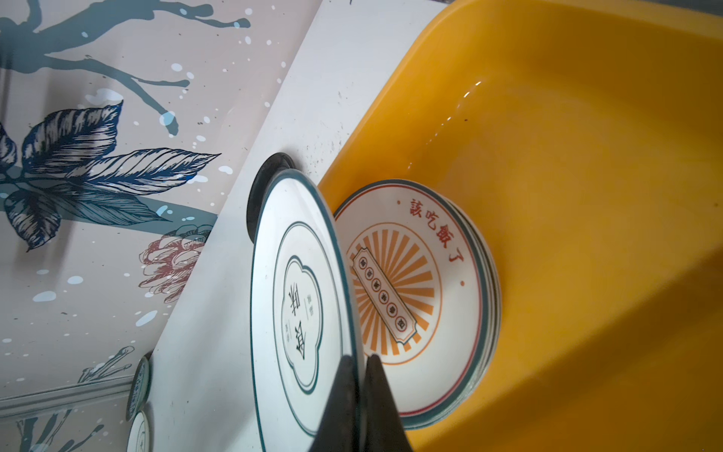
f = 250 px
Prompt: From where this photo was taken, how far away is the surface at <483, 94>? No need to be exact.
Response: around 23 cm

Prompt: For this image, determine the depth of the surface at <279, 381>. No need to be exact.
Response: around 18 cm

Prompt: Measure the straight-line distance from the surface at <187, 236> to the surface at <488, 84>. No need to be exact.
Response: around 68 cm

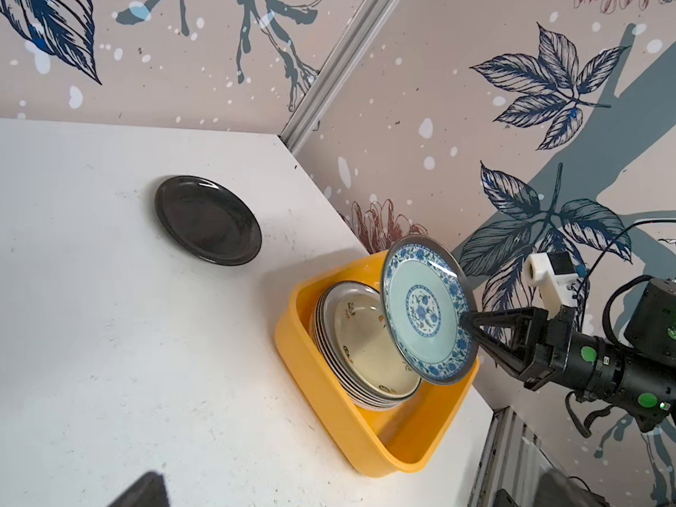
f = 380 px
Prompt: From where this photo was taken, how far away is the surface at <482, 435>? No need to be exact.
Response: around 66 cm

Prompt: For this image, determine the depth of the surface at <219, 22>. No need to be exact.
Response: around 58 cm

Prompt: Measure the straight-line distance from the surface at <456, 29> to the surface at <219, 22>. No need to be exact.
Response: around 40 cm

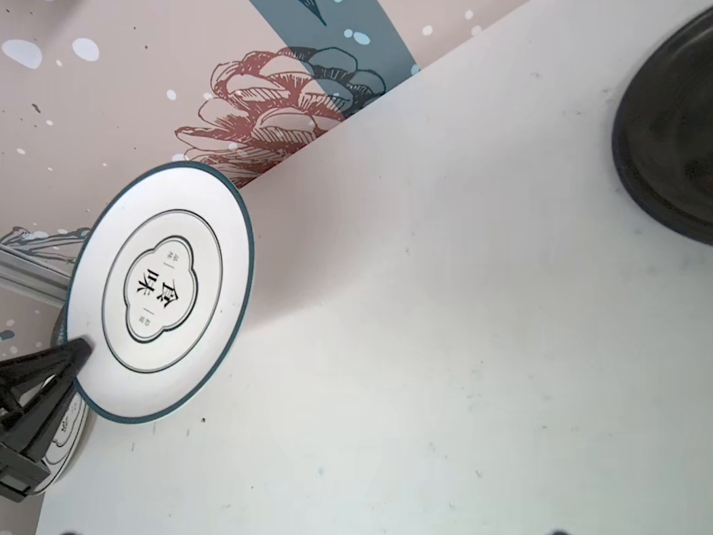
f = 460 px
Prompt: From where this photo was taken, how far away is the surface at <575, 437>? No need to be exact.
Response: around 25 cm

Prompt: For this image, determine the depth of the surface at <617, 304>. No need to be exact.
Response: around 27 cm

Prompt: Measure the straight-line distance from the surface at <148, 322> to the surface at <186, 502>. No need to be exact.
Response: around 18 cm

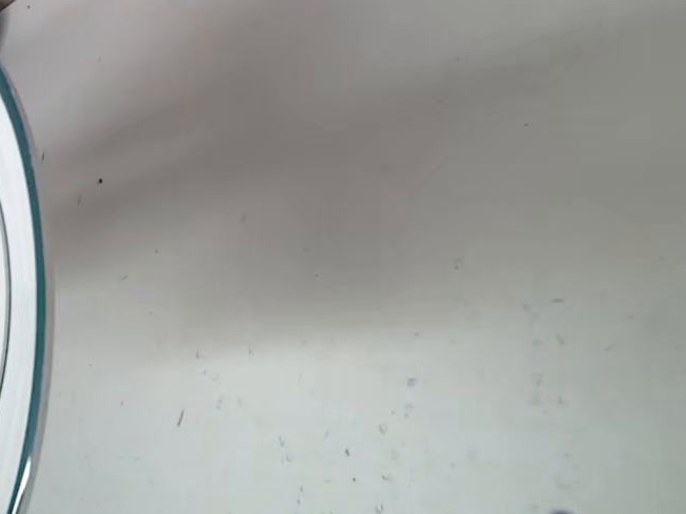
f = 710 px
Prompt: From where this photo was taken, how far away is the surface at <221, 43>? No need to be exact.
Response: around 45 cm

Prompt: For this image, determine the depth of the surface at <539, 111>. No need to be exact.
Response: around 32 cm

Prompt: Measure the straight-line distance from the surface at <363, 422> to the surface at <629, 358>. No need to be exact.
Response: around 11 cm

